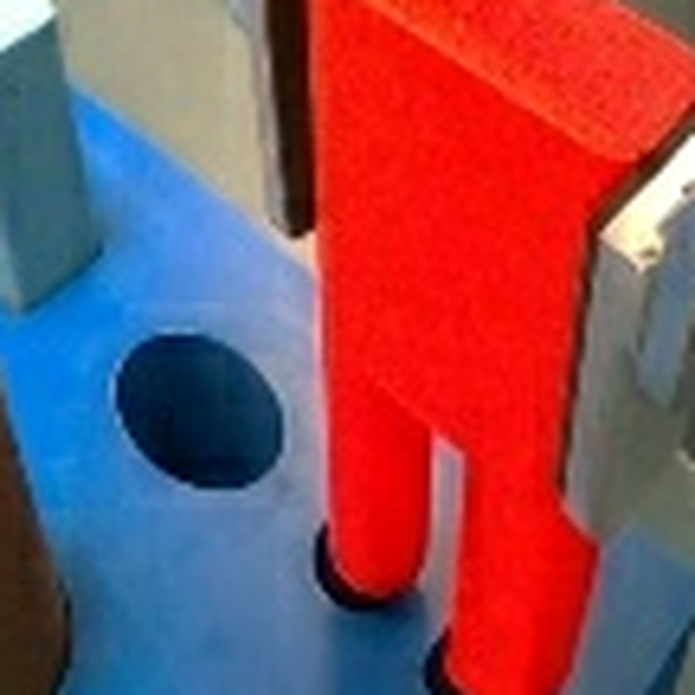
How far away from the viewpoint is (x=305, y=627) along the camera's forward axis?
0.202 m

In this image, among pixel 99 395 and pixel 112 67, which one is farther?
pixel 112 67

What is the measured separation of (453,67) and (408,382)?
44mm

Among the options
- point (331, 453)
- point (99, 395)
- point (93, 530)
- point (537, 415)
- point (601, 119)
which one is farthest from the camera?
point (99, 395)

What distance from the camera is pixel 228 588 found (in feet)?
0.680

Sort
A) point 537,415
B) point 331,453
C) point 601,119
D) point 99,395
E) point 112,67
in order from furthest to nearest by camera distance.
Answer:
point 112,67, point 99,395, point 331,453, point 537,415, point 601,119

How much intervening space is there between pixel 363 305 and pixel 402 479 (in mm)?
35

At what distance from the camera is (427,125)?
0.410ft

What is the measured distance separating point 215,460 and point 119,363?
3.6 centimetres

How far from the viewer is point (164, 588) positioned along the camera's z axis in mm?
208

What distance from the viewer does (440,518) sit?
21.7cm

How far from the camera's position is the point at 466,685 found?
17.9cm

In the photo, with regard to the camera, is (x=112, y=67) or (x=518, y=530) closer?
(x=518, y=530)

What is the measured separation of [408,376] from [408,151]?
0.099 ft

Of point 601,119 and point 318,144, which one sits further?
point 318,144

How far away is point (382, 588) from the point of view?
0.197m

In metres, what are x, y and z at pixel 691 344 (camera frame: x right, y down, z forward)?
(0.039, 0.000, 0.111)

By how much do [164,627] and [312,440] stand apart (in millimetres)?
48

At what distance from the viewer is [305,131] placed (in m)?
0.152

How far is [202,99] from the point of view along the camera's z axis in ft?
1.294

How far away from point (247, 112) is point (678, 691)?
0.229m

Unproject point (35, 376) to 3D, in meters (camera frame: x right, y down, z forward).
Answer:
(-0.073, 0.006, 0.243)

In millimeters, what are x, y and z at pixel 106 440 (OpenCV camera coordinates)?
(-54, 16, 231)
